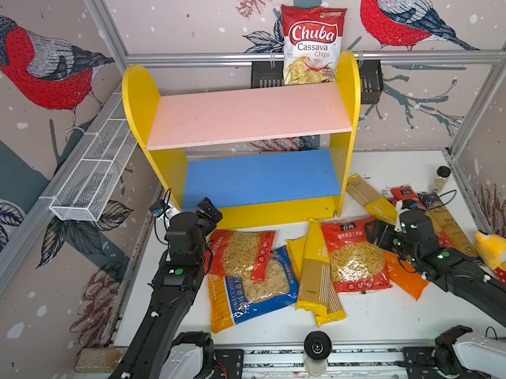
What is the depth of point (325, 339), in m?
0.681
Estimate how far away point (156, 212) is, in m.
0.682
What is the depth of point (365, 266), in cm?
86.1
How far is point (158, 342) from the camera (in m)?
0.466
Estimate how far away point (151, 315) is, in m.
0.503
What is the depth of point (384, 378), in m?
0.734
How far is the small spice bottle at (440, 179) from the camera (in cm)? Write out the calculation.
Opposite edges: (432, 192), (447, 166)
Real size ≈ 10.5 cm
Size in the image = √((447 - 432)² + (192 - 166)²) = 30 px
Focal length ≈ 300 px
Depth = focal length · real size / size in the image = 300 · 10.5 / 30 = 105.0 cm
